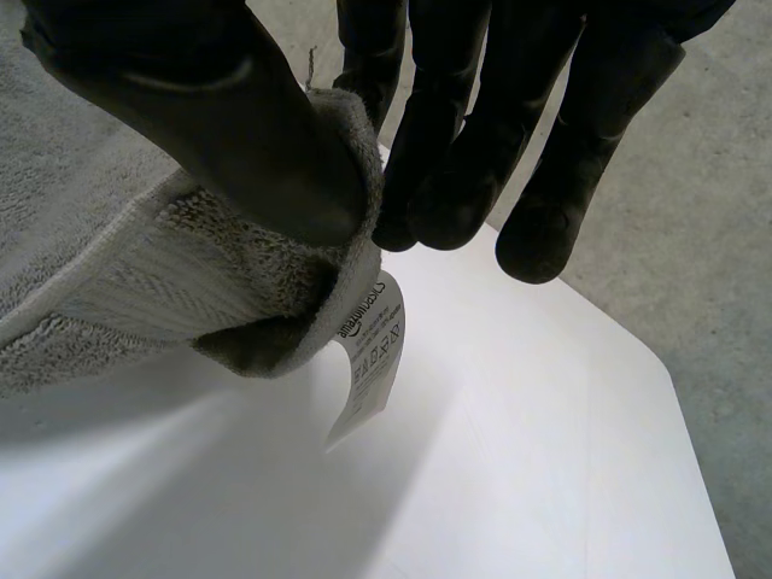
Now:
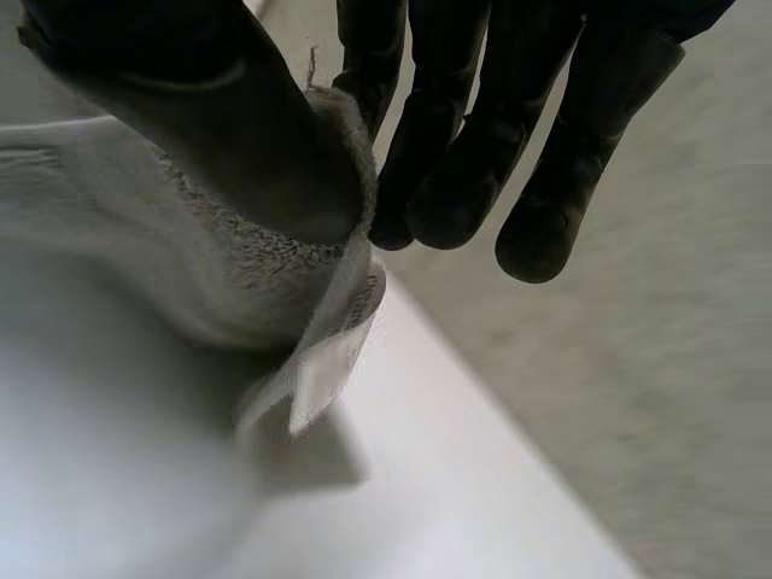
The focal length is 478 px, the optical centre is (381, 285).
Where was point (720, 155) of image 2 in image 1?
out of view
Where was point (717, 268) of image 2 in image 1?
out of view
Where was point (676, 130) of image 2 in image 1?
out of view
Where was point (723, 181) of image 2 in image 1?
out of view
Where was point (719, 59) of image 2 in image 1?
out of view
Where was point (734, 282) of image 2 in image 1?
out of view
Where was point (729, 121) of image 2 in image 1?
out of view
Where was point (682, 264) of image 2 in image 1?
out of view
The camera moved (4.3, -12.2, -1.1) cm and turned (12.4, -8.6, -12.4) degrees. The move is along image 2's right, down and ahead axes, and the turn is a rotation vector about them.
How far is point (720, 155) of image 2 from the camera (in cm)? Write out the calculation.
Match in image 1: out of view, so can't triangulate
Depth ≈ 54.1 cm
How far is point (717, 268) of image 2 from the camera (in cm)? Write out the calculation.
Match in image 1: out of view, so can't triangulate
Depth ≈ 54.4 cm
